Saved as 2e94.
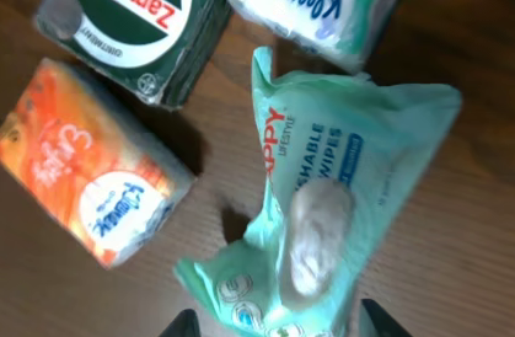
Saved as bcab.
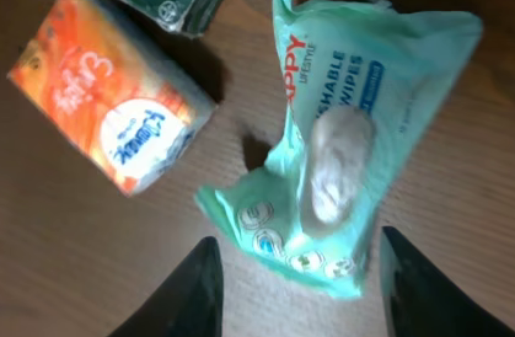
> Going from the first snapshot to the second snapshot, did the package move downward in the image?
no
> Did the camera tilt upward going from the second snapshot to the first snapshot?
yes
